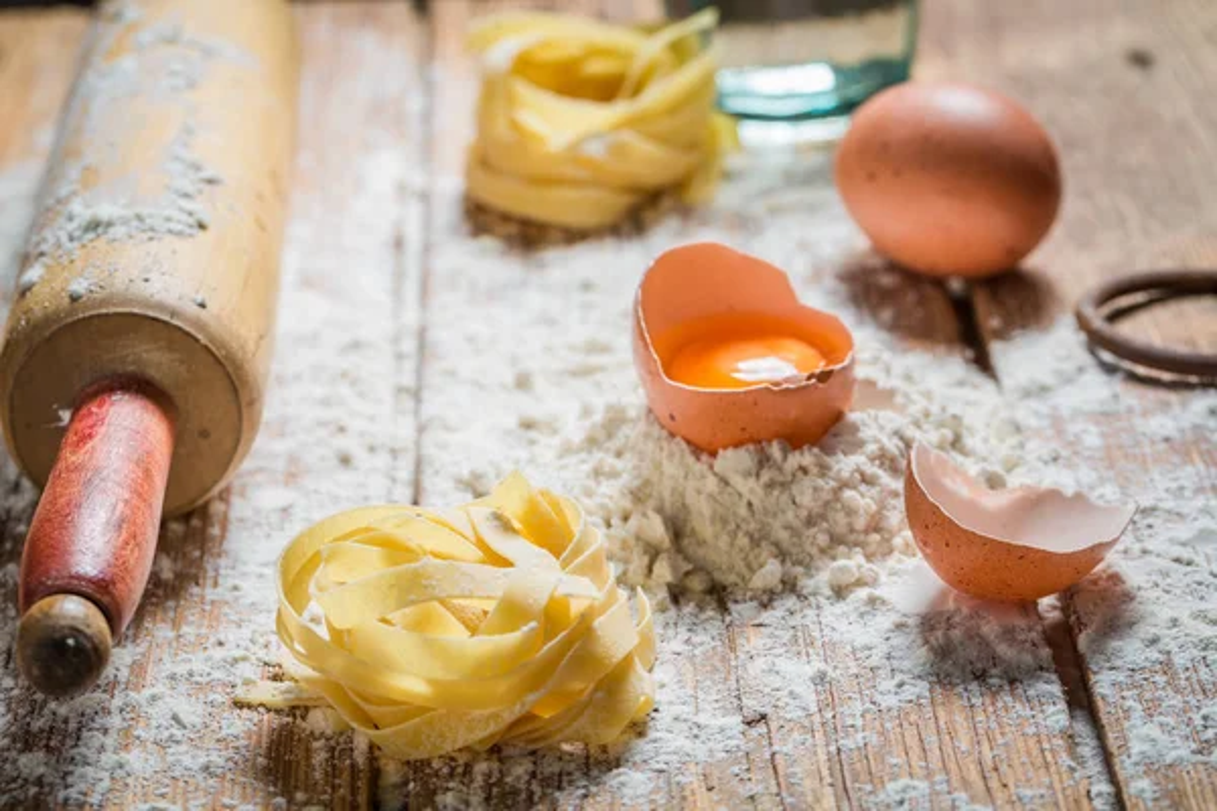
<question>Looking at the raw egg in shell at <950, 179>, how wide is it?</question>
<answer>4.6 cm</answer>
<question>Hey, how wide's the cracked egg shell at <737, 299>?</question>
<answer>4.1 cm</answer>
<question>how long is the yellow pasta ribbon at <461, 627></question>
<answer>7.1 cm</answer>
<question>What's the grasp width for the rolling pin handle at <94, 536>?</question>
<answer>2.4 cm</answer>
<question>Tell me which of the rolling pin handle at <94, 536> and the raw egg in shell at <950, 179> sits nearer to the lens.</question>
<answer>the rolling pin handle</answer>
